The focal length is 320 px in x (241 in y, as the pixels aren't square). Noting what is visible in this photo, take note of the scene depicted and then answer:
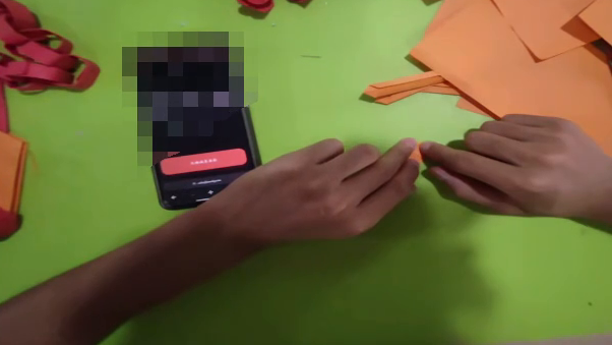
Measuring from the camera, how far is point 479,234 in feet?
0.782

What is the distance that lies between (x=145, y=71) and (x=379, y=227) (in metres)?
0.242

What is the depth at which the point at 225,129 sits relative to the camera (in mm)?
265

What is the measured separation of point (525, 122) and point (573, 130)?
29 millimetres

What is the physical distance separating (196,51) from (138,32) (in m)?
0.050

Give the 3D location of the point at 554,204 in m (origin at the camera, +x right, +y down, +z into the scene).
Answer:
(0.151, 0.028, 0.173)

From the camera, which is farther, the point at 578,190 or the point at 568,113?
the point at 568,113

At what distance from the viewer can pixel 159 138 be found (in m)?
0.281

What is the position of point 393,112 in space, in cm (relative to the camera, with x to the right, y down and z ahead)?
(6.9, -6.3, 24.1)

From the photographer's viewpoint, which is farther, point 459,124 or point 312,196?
point 459,124

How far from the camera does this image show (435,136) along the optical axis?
0.236 metres

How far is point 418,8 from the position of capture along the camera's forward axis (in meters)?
0.223

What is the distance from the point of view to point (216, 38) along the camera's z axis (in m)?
0.253

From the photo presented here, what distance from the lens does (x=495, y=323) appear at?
25.0cm

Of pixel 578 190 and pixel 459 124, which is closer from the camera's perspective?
pixel 578 190

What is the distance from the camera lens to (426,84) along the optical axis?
0.225 m

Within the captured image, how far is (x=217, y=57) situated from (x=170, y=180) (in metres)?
0.131

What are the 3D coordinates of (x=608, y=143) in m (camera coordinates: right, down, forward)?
(0.239, -0.027, 0.206)

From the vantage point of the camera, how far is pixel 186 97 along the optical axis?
269 mm

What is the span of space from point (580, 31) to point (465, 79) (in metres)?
0.107

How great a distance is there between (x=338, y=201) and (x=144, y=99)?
195 millimetres
